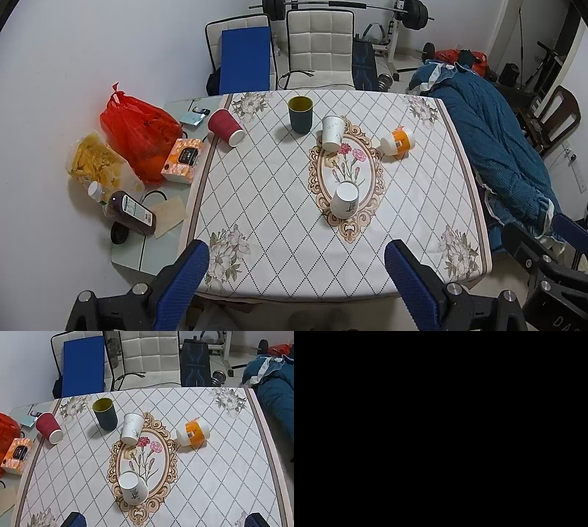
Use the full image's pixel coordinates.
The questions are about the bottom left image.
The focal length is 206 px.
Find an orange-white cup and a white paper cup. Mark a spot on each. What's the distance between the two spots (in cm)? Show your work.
Orange-white cup: at (193, 432), depth ≈ 61.5 cm
White paper cup: at (132, 428), depth ≈ 64.6 cm
Difference in the image plane ≈ 19.0 cm
Depth difference = 64.6 - 61.5 = 3.1 cm
Straight-line distance = √(difference in the image plane² + depth difference²) = √(19.0² + 3.1²) = 19.3 cm
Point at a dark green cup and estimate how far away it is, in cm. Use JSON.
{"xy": [105, 413], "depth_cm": 64.0}
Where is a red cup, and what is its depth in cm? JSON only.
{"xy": [48, 427], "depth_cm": 66.6}
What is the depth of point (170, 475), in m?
0.613
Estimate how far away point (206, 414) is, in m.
0.740
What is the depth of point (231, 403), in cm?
77.2
